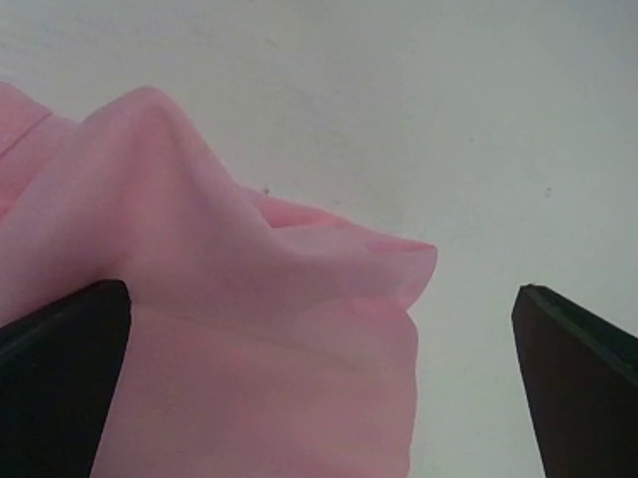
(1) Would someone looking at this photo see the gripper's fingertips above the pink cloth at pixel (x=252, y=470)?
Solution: Yes
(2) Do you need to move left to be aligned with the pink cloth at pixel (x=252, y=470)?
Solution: Yes
